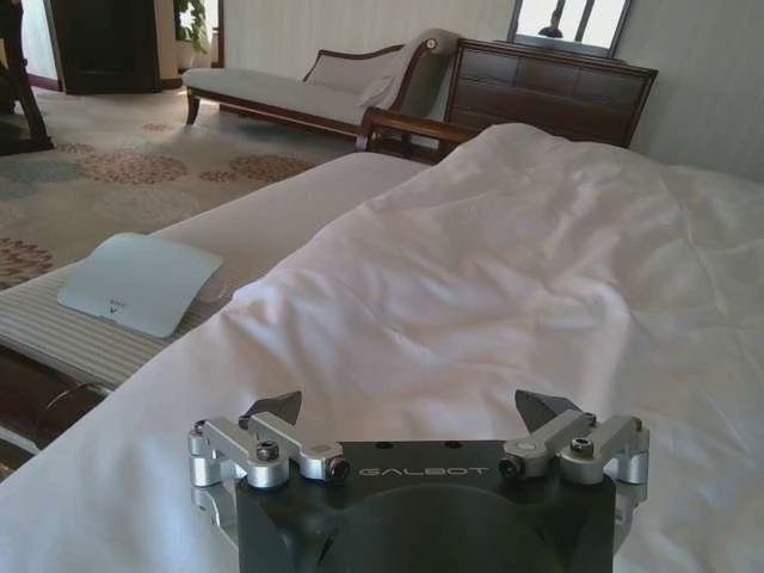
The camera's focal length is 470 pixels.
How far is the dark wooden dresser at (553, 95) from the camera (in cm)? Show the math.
True size ~ 111.6 cm
Endpoints: (453, 79), (642, 109)
Apparent size = sqrt((642 - 453)**2 + (109 - 79)**2) = 191 px
Distance = focal length * true size / apparent size = 470 * 111.6 / 191 = 274.6 cm
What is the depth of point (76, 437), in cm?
24.0
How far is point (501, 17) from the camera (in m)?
3.131
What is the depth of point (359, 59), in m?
3.408
